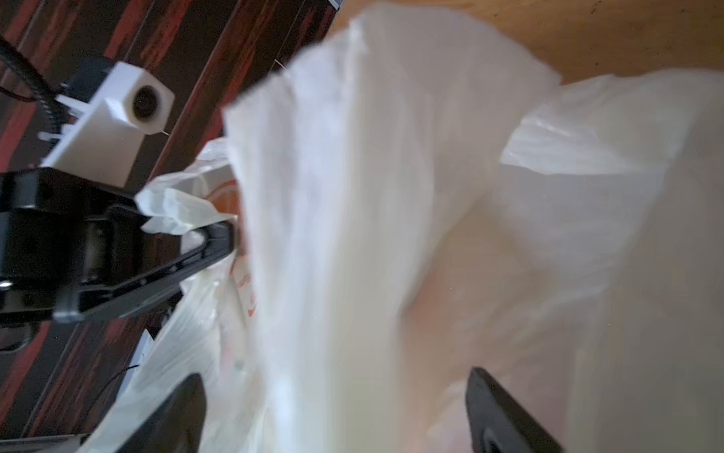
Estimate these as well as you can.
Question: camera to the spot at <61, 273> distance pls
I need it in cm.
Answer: Roughly 15.5 centimetres from the viewpoint.

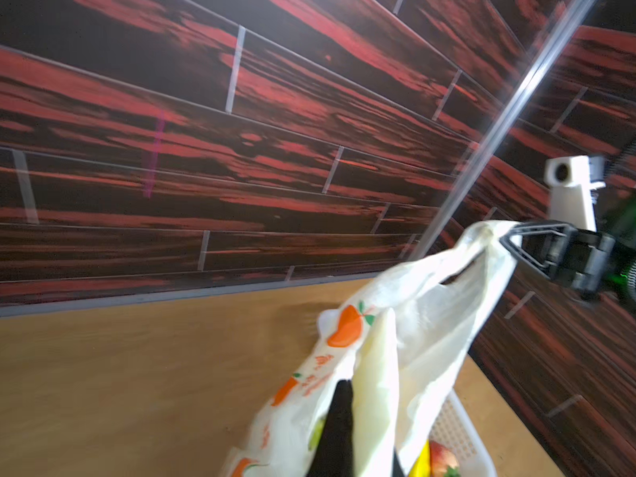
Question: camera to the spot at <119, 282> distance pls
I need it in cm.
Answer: Roughly 57.3 centimetres from the viewpoint.

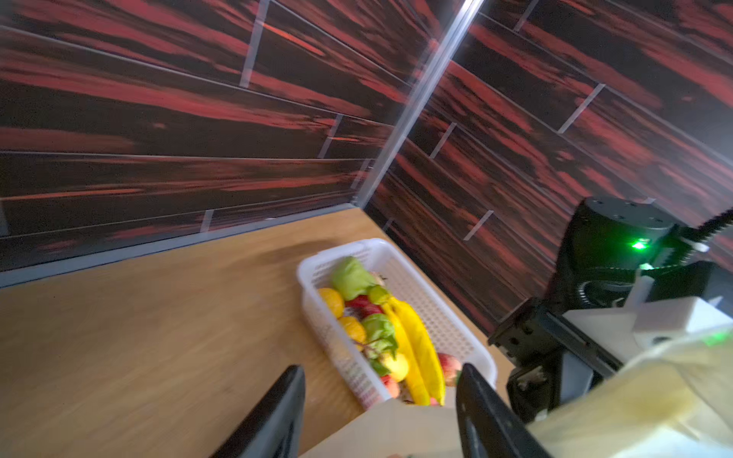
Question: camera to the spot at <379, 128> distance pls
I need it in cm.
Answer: Roughly 72.5 centimetres from the viewpoint.

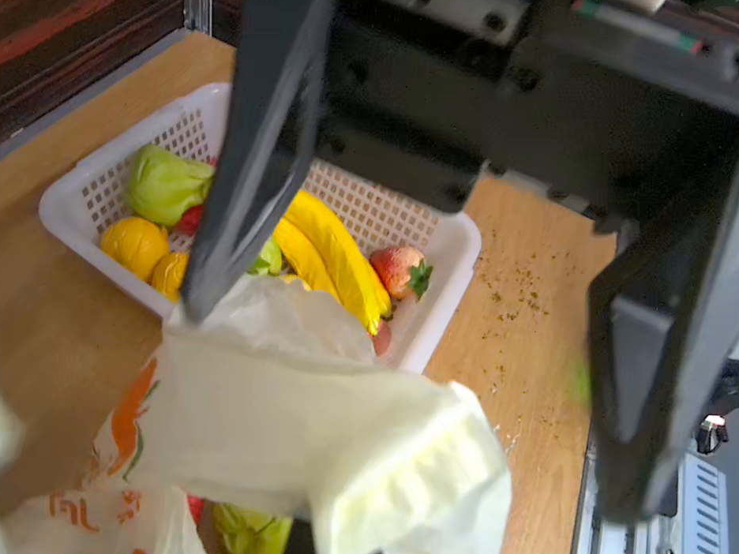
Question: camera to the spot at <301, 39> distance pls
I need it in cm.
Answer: Roughly 11.3 centimetres from the viewpoint.

